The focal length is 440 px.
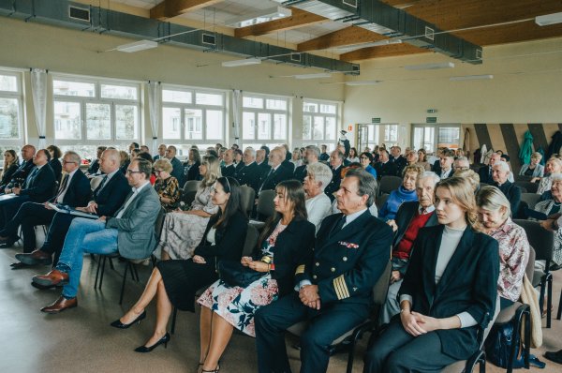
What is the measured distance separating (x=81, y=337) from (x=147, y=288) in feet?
2.21

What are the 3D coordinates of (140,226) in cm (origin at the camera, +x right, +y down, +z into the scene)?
(-127, 36, 400)

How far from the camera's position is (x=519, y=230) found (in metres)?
2.77

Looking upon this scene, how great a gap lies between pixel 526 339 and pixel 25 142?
1085 cm

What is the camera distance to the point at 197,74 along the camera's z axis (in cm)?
1312

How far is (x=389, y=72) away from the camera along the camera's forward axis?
16312 mm

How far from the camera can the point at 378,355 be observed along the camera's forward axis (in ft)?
7.19

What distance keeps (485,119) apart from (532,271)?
12.8 meters

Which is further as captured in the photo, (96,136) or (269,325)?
(96,136)

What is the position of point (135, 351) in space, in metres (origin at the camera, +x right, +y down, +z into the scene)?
(-1.04, 1.18, 3.17)

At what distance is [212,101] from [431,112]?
7581mm

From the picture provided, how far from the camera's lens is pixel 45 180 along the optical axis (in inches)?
228

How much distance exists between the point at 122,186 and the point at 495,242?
11.8 feet

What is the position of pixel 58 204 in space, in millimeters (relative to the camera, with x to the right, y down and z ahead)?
(-2450, 201, 4879)

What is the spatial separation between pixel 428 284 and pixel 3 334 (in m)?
3.16

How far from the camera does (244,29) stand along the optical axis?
501 inches

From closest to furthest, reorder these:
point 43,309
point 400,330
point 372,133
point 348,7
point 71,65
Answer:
point 400,330 < point 43,309 < point 348,7 < point 71,65 < point 372,133

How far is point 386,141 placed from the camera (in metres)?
17.0

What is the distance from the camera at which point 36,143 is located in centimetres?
1041

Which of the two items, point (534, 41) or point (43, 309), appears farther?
point (534, 41)

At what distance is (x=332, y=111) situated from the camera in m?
17.9

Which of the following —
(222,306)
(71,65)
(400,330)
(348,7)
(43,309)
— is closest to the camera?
(400,330)
